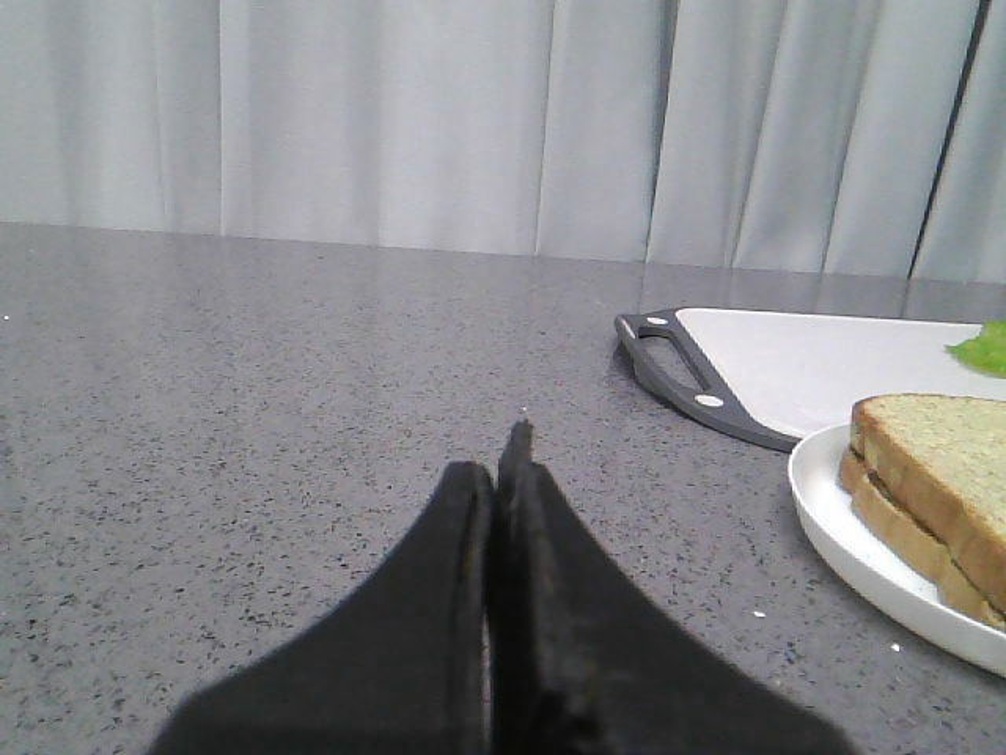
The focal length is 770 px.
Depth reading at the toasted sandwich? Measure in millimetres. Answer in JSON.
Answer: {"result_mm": 291}
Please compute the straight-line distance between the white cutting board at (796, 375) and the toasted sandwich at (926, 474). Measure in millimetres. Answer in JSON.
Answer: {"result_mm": 203}
